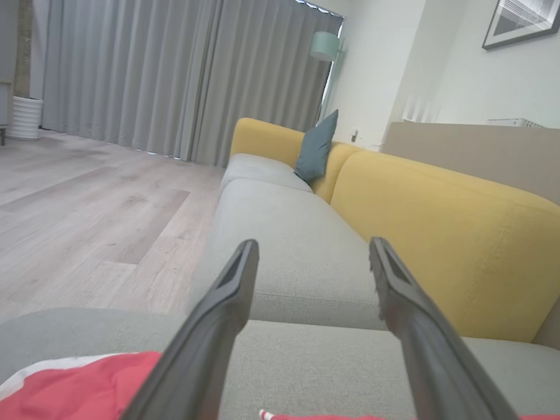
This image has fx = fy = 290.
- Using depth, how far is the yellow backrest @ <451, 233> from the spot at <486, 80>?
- about 4.0 ft
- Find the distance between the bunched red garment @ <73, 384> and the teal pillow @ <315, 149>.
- about 5.9 ft
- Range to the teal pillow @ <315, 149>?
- about 6.2 ft
